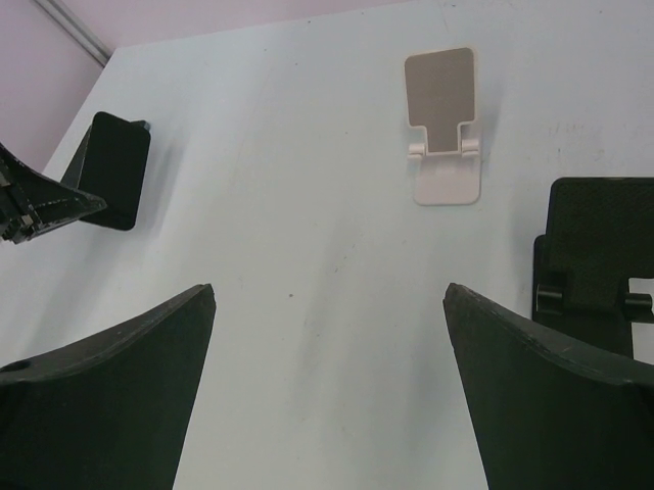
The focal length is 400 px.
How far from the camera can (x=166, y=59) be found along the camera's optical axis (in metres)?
0.745

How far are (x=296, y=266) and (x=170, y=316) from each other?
1.113 feet

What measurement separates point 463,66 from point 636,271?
20.8 centimetres

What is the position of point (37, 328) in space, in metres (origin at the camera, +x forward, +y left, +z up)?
(0.557, 0.415, -0.112)

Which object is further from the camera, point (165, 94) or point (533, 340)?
point (165, 94)

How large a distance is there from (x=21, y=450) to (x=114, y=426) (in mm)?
23

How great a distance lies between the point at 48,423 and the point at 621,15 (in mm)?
601

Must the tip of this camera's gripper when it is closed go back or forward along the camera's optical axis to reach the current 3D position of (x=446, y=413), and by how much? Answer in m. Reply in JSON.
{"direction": "forward", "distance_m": 0.186}

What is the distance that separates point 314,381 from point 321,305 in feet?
0.250

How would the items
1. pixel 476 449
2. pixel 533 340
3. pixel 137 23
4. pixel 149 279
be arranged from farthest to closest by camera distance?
pixel 137 23 → pixel 149 279 → pixel 476 449 → pixel 533 340

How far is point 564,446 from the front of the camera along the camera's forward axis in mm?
74

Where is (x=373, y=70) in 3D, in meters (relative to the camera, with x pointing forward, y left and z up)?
(0.541, -0.057, 0.242)

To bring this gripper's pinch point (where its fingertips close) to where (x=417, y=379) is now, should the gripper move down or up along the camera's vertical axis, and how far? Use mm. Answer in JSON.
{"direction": "down", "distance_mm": 100}

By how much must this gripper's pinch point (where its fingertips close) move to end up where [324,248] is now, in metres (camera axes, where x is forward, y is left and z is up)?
(0.297, 0.007, 0.017)

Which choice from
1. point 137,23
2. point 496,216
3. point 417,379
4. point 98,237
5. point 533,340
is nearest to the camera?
point 533,340

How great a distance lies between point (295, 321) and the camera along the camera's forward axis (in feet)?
1.383

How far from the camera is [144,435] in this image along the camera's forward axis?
0.096m

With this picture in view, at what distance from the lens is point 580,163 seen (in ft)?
1.267

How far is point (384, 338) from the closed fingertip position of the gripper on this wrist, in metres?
0.247

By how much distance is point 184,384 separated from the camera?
121 millimetres

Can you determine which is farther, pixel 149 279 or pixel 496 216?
pixel 149 279

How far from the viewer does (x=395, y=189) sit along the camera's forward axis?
448mm

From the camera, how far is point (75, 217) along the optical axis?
45.8 centimetres

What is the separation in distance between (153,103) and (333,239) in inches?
18.46

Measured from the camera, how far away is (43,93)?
0.757m

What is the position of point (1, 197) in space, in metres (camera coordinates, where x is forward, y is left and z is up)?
(0.389, 0.325, 0.050)
